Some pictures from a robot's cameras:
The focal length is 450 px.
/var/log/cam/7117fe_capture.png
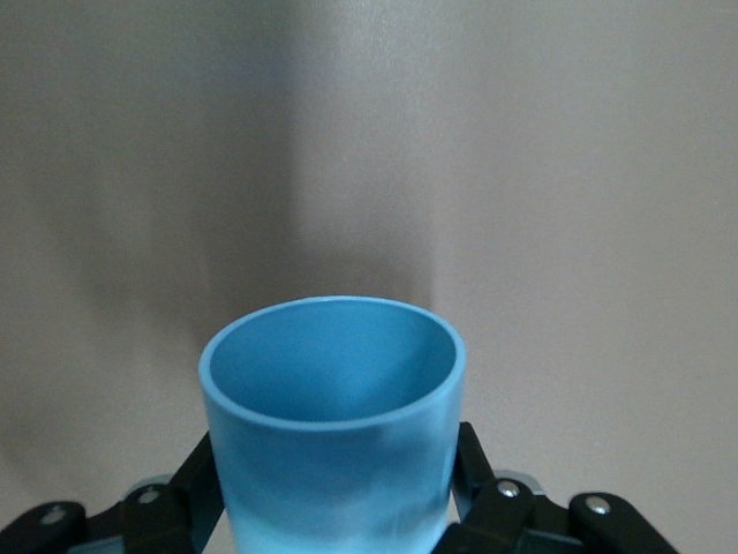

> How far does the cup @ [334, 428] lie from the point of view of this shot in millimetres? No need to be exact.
Estimated at 104 mm.
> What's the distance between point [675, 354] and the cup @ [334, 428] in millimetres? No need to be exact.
That's roughly 185 mm.
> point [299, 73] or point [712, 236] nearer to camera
point [299, 73]
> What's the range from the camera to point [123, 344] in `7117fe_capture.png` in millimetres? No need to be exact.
It's about 174 mm away.
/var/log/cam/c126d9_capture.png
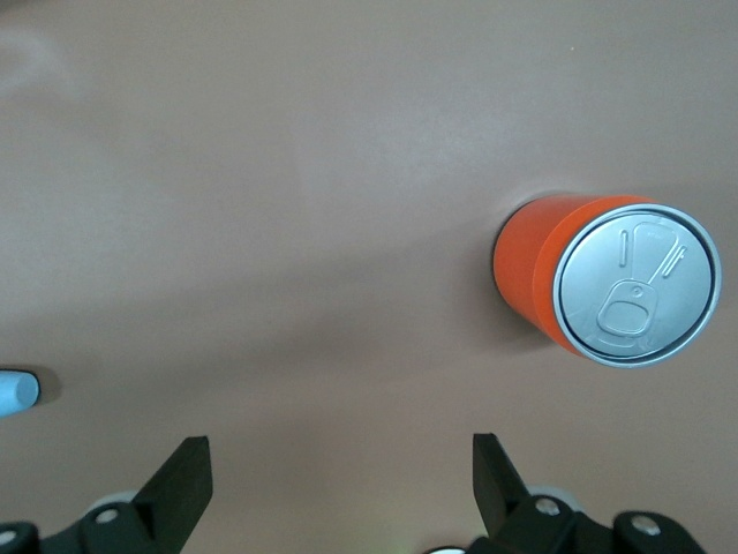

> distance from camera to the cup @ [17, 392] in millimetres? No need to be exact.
I'd say 635 mm.
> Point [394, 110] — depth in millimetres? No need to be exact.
Looks like 601 mm.
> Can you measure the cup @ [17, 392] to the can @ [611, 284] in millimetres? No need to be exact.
The distance is about 786 mm.
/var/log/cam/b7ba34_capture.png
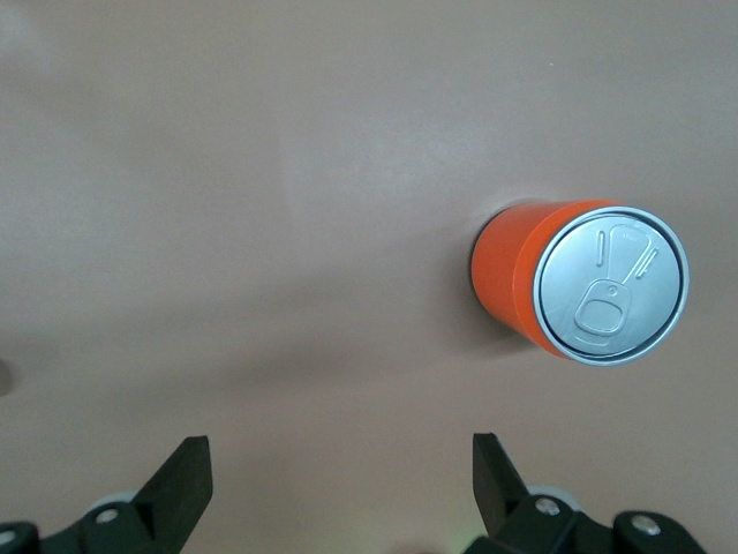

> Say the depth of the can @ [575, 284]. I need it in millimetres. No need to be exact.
449 mm, roughly.
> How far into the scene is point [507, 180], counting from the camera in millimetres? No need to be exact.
Close to 634 mm.
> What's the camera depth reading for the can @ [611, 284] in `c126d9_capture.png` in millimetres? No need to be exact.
The can @ [611, 284] in `c126d9_capture.png` sits about 434 mm away.
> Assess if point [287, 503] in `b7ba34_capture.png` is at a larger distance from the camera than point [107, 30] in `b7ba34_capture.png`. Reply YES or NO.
YES.
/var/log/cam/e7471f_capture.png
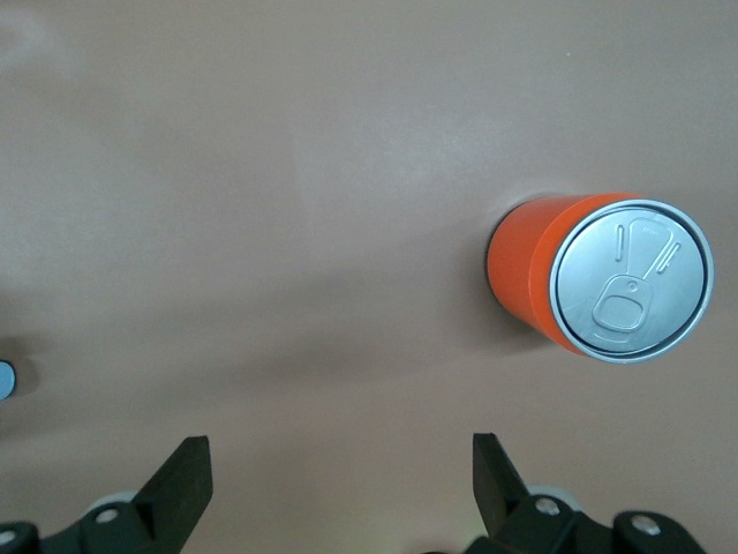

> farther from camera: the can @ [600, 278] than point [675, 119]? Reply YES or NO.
NO.
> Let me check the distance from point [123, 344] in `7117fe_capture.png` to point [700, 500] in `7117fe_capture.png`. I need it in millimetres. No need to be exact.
It comes to 279 mm.
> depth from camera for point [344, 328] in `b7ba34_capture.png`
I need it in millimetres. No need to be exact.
Somewhere near 656 mm.
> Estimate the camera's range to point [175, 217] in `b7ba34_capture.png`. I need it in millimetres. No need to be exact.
Estimated at 620 mm.
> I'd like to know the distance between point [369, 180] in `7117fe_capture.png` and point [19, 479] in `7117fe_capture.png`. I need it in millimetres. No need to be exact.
181 mm
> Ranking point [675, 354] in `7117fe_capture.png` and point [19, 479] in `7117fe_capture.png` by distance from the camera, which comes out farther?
Point [675, 354] in `7117fe_capture.png` is the more distant one.
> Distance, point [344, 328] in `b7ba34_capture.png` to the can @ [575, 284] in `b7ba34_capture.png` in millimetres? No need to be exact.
Estimated: 329 mm.
